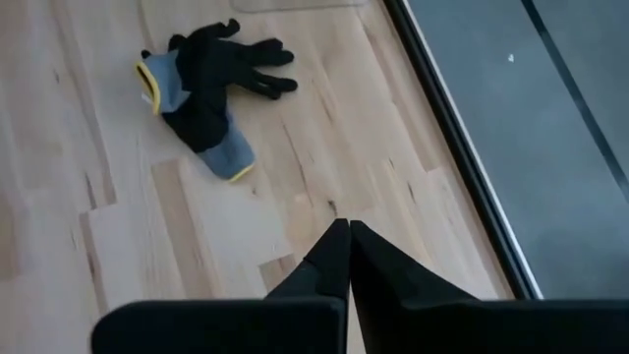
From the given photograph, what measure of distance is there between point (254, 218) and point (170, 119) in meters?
0.161

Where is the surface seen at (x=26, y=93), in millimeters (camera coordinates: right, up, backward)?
(-358, 103, -382)

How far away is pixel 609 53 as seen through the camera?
1.827 metres

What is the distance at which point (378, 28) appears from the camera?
0.510 meters

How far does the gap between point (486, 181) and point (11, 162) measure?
0.610 meters

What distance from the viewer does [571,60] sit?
69.15 inches

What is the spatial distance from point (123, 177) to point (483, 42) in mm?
1826

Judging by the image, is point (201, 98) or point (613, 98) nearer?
point (201, 98)

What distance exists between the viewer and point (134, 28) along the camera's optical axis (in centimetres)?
42.9

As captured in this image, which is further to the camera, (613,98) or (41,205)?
(613,98)

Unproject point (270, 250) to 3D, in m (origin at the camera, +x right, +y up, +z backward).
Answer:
(-0.062, -0.089, -0.396)

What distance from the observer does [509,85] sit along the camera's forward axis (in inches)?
63.89

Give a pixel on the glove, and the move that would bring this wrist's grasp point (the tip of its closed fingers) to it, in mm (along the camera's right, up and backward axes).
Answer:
(205, 88), offset (-146, 124, -264)

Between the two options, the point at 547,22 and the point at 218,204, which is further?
the point at 547,22

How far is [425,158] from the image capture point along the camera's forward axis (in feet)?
1.542

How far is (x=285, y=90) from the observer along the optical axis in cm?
43.9

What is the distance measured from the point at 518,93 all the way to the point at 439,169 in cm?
148.6

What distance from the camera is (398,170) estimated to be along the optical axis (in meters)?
0.457
